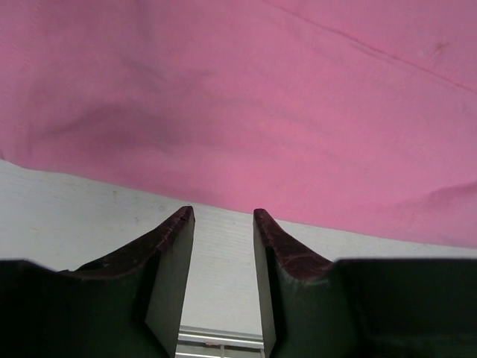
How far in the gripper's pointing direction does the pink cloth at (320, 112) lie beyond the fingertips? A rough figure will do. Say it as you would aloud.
Seven centimetres.
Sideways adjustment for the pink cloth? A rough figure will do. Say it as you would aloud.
Right: six centimetres.
